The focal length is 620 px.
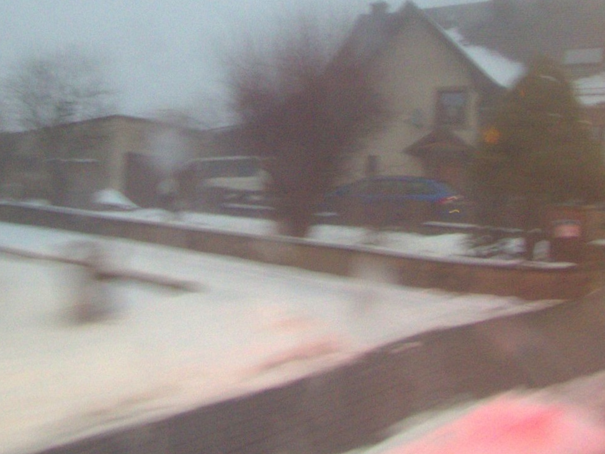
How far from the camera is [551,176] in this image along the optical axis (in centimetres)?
921

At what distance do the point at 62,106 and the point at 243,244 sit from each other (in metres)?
5.70

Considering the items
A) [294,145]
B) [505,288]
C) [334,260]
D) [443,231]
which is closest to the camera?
[505,288]

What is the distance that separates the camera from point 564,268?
8.39 metres

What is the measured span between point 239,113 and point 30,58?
572 centimetres

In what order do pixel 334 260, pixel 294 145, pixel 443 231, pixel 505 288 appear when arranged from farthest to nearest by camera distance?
pixel 443 231 → pixel 294 145 → pixel 334 260 → pixel 505 288

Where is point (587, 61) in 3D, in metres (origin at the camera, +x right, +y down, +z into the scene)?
(9.26, -5.32, 22.11)

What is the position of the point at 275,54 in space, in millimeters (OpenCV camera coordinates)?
(-420, -2501, 9212)

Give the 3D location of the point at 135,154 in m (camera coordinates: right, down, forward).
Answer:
(-6.50, -2.69, 23.31)

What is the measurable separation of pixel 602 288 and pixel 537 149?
2.07 metres

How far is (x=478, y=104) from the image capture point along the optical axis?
21.9 m

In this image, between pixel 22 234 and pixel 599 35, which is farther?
pixel 599 35

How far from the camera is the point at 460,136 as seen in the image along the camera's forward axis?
70.7 ft

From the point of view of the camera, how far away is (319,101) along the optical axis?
9051 millimetres

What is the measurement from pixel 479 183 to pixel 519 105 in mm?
1205

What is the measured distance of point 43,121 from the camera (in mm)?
12241

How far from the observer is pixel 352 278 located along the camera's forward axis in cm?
832

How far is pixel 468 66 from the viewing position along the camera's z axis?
73.2 feet

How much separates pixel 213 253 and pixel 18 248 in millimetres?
2971

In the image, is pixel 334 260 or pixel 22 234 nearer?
pixel 334 260

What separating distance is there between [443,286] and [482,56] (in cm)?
1777

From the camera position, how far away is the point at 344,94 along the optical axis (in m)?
9.23
